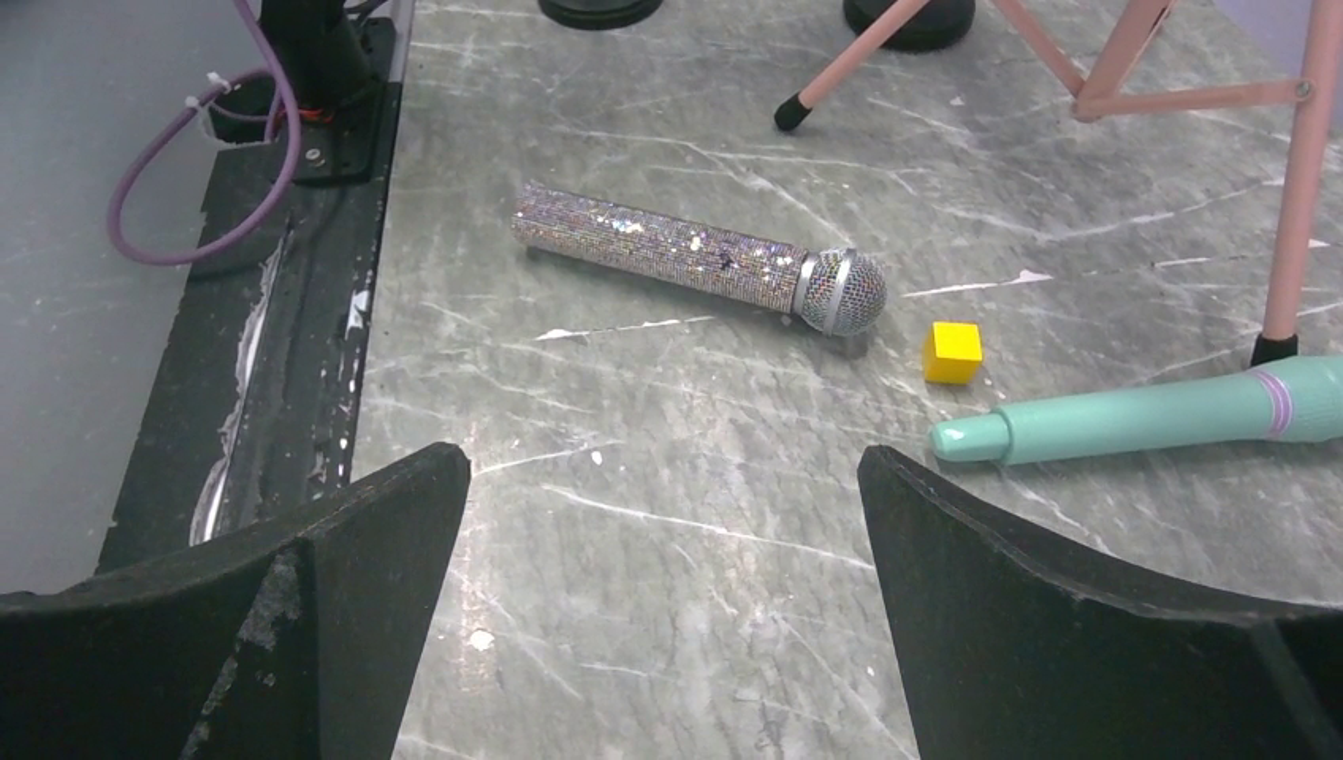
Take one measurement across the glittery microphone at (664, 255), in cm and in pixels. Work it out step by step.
Real span: about 23.3 cm
Opposite edges: (511, 223), (883, 301)
Span in the image = sqrt((883 - 511)^2 + (301 - 223)^2) = 380 px
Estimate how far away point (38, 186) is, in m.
0.491
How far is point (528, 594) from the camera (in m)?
0.336
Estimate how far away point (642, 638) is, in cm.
32.4
